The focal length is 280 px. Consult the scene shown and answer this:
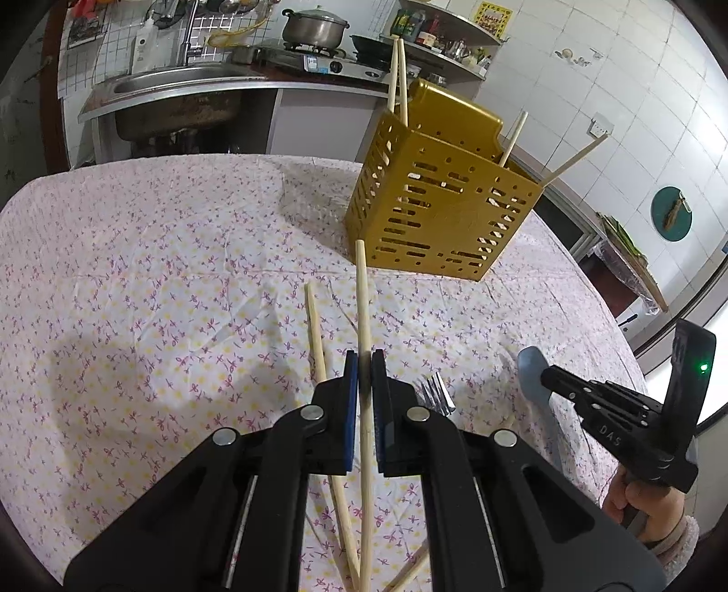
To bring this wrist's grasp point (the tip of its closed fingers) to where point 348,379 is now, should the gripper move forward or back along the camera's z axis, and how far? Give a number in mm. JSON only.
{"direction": "back", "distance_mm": 35}

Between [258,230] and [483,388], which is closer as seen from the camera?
[483,388]

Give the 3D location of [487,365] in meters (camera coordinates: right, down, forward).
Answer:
(0.109, 0.066, 0.225)

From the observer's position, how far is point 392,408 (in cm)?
8.1

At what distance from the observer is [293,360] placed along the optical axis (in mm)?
176

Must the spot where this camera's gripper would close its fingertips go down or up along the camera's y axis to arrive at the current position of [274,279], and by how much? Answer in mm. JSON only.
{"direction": "up", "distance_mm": 43}

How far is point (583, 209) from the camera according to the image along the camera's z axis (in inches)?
40.69

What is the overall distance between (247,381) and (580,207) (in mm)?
1472

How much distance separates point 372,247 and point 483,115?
178 millimetres

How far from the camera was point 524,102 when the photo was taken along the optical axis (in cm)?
129.4

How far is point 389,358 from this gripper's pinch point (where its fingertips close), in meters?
0.075

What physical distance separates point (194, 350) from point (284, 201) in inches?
7.16

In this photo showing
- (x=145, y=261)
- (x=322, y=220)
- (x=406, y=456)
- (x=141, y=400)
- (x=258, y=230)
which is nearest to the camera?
(x=406, y=456)

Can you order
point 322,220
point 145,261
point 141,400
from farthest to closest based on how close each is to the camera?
point 322,220 > point 145,261 > point 141,400

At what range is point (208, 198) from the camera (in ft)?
0.799

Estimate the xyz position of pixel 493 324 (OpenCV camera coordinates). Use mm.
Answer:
(130, 34, 259)

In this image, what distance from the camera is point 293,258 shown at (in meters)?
0.229

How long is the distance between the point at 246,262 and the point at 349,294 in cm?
8.8

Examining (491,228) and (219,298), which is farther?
(491,228)

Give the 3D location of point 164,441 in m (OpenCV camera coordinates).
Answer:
(-0.114, 0.086, 0.113)

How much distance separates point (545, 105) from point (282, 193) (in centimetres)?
187.2

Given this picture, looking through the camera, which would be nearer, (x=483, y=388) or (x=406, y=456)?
(x=406, y=456)

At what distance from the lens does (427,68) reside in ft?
4.836

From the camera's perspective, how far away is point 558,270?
1.343 ft

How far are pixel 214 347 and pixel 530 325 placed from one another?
31.1cm

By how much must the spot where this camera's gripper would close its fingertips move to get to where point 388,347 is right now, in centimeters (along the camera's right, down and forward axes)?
(1.9, 0.8, 7.6)

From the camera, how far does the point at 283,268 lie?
0.219m
